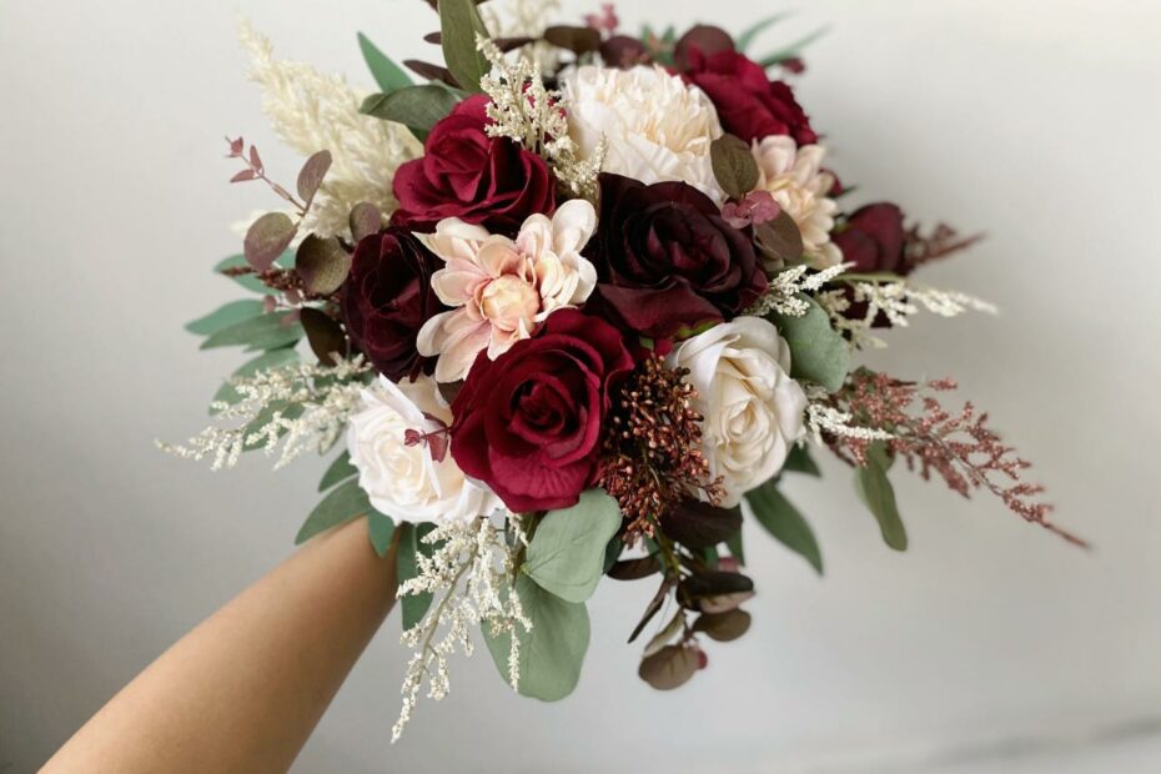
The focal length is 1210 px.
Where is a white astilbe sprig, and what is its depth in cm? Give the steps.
Location: (461, 603)
Opposite edges: (393, 740), (508, 516)
Span in pixels = sqrt((508 - 393)**2 + (740 - 516)**2) = 252 px
Actual span ~ 11.5 cm
Distance from the camera = focal length * actual span / span in pixels = 1210 * 11.5 / 252 = 55.2 cm
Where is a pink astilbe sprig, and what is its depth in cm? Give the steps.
Location: (939, 442)
Opposite edges: (842, 390), (1086, 544)
Span in pixels = sqrt((1086 - 842)**2 + (544 - 390)**2) = 289 px
Actual span ~ 13.8 cm
Distance from the camera = focal length * actual span / span in pixels = 1210 * 13.8 / 289 = 57.8 cm
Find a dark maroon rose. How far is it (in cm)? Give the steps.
Location: (541, 412)
Opposite edges: (493, 489), (596, 317)
Span in pixels = sqrt((596 - 493)**2 + (489 - 317)**2) = 200 px
Actual span ~ 8.6 cm
Distance from the camera = focal length * actual span / span in pixels = 1210 * 8.6 / 200 = 52.0 cm
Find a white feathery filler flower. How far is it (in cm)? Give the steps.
Location: (331, 130)
Opposite edges: (241, 20), (388, 210)
Span in pixels = sqrt((388 - 241)**2 + (210 - 20)**2) = 240 px
Actual span ~ 12.0 cm
Distance from the camera = focal length * actual span / span in pixels = 1210 * 12.0 / 240 = 60.5 cm
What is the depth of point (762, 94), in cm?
63.0
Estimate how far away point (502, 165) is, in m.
0.539
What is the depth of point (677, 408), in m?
0.516
